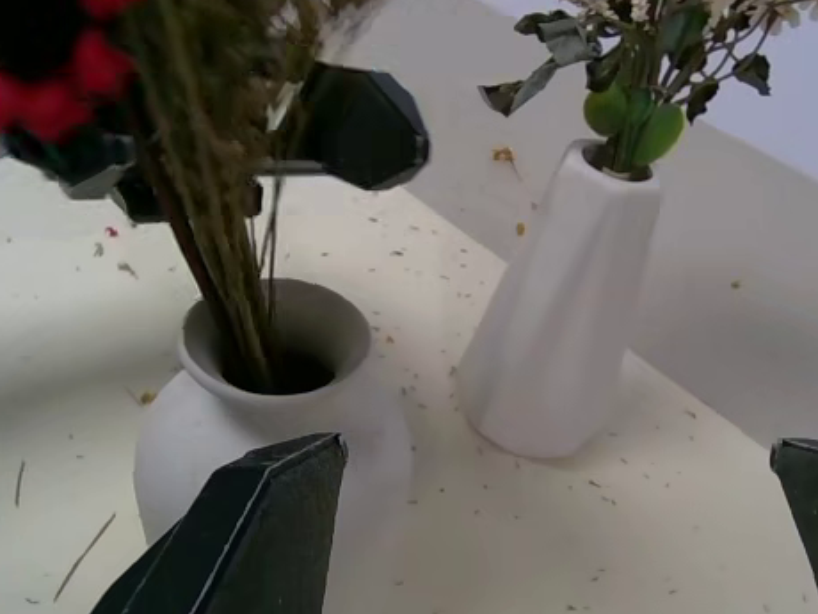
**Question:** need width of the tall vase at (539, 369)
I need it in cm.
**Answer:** 5.9 cm

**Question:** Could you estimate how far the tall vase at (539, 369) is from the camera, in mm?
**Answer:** 307 mm

